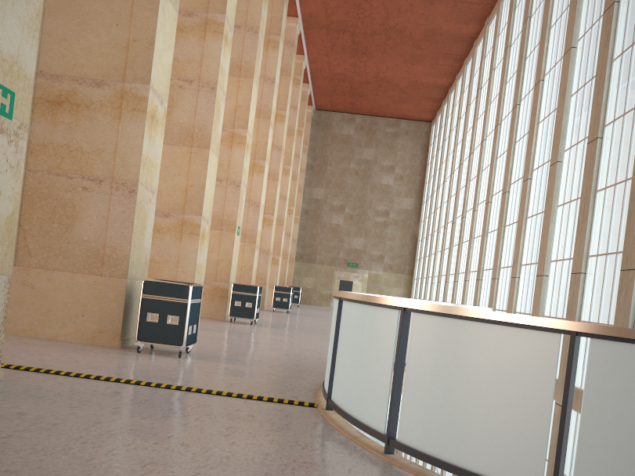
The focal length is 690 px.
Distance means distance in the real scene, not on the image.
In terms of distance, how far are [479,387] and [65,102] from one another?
11671 mm

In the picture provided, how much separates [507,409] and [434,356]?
106 centimetres

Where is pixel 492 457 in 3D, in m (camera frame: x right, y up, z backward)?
(1.64, -2.06, -6.38)

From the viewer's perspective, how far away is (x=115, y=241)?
14671mm

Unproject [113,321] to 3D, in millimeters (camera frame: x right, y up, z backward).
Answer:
(-4328, -1766, -14549)

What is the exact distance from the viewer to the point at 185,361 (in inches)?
538

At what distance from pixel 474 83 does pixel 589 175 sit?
2438 cm

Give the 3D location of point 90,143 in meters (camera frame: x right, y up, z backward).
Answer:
(-4.82, 1.99, -14.87)

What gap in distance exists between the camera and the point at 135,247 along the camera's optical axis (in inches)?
590

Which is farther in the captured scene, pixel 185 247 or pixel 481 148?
pixel 481 148

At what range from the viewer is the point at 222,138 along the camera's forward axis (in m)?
28.2

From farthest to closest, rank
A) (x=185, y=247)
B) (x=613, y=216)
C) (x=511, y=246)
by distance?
(x=511, y=246), (x=185, y=247), (x=613, y=216)

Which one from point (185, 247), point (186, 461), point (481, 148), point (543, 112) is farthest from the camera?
point (481, 148)

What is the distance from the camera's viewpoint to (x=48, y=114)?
15.0 metres

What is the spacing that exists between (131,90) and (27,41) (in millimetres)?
5522

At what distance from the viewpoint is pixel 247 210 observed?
34.6 metres

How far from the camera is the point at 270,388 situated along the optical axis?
11.5 metres

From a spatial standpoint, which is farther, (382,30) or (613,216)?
(382,30)

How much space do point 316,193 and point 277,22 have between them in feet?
91.8

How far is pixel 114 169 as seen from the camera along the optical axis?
14.8 m

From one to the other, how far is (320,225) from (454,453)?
55486 millimetres

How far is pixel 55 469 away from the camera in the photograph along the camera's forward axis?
5730 millimetres

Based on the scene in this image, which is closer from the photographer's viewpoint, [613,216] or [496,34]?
[613,216]
